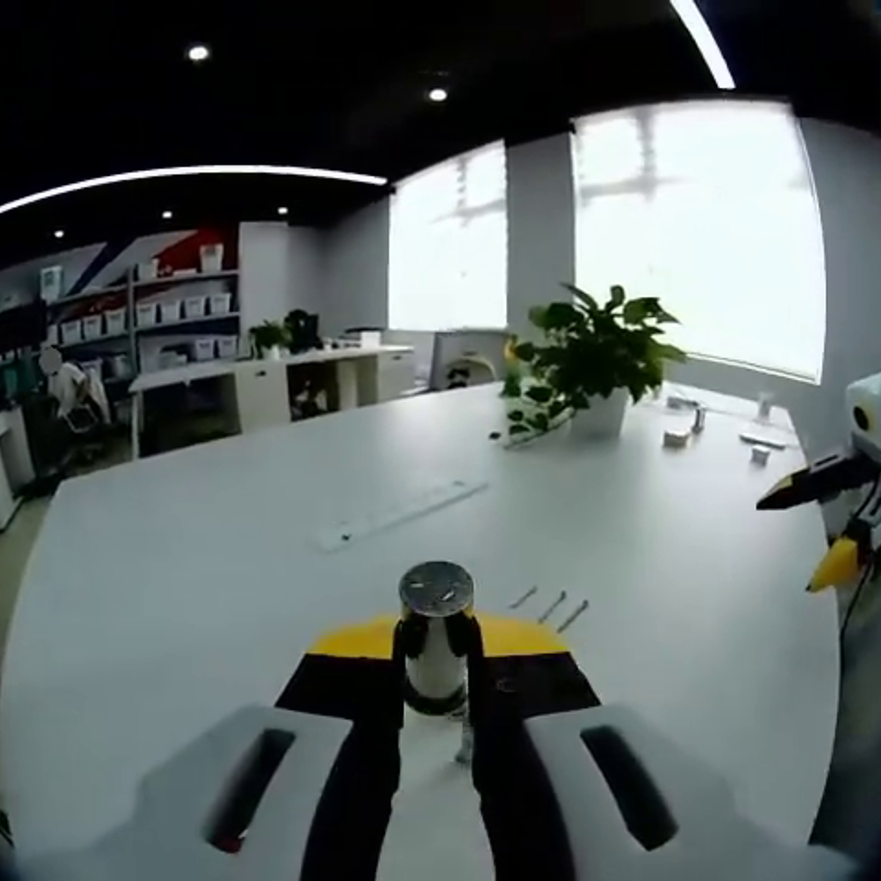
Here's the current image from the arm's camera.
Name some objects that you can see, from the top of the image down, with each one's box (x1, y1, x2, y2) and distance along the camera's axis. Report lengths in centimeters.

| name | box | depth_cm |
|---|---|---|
| small white box | [200, 244, 224, 273] | 404.4 |
| green potted plant | [503, 284, 685, 437] | 80.0 |
| white storage bin | [136, 303, 158, 327] | 367.1 |
| white storage bin | [105, 308, 125, 336] | 342.5 |
| green potted plant | [250, 319, 290, 358] | 304.7 |
| white storage bin | [215, 336, 237, 360] | 448.2 |
| white cabinet | [376, 351, 415, 402] | 338.6 |
| white cabinet | [233, 362, 290, 433] | 265.3 |

